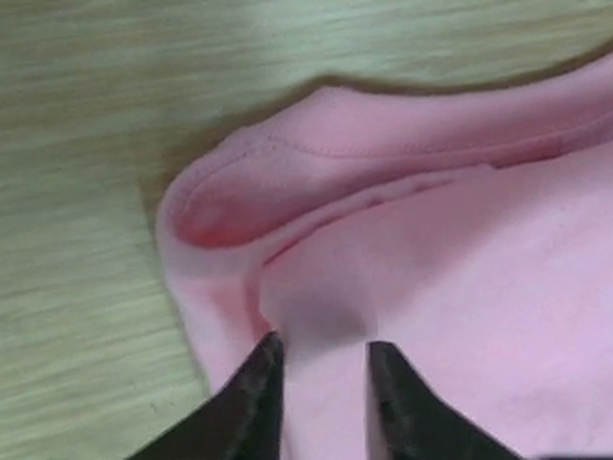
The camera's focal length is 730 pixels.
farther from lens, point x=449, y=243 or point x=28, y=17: point x=449, y=243
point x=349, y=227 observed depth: 17 cm
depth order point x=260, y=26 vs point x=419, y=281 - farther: point x=419, y=281
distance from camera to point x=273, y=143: 16 cm
